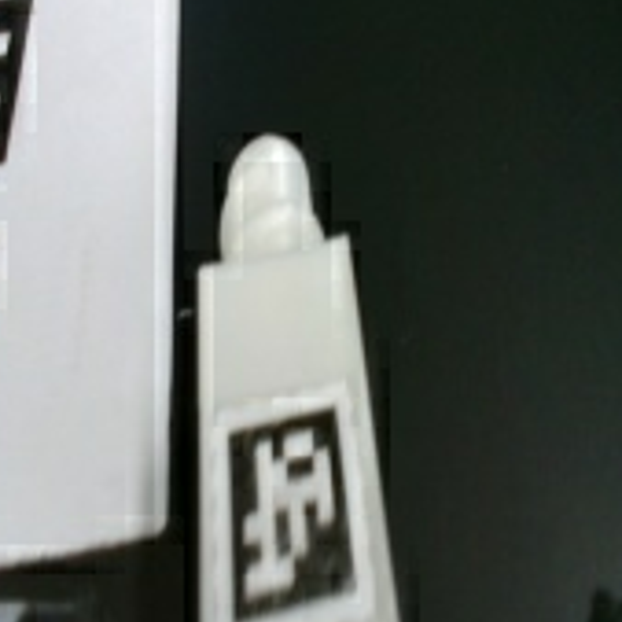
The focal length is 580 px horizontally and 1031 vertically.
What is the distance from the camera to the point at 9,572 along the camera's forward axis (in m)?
0.12

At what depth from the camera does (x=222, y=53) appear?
0.19 metres

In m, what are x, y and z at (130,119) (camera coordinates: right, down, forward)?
(-0.054, -0.032, 0.176)

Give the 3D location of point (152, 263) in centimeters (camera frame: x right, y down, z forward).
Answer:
(-4.2, -0.7, 15.5)

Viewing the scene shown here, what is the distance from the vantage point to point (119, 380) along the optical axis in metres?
0.14

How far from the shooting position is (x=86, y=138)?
17.3cm

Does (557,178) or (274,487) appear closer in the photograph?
(274,487)

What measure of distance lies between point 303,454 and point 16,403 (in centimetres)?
8.4

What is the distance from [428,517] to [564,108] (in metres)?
0.09

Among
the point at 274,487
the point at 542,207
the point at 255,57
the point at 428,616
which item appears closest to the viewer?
the point at 274,487

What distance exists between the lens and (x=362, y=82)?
0.589 ft

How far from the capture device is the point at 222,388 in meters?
0.10

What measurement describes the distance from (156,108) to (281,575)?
0.12m

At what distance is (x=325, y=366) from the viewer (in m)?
0.10

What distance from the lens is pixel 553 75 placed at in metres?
0.18

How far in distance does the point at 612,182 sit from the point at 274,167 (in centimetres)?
9.7

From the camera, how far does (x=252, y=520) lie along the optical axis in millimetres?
90

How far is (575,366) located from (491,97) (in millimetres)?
57

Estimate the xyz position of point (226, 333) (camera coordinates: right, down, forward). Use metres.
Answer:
(-0.015, 0.002, 0.104)

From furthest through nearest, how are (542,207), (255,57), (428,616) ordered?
1. (255,57)
2. (542,207)
3. (428,616)

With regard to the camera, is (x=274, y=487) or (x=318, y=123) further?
(x=318, y=123)

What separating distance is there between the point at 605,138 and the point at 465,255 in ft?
0.17

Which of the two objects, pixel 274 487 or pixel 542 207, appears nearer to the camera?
pixel 274 487
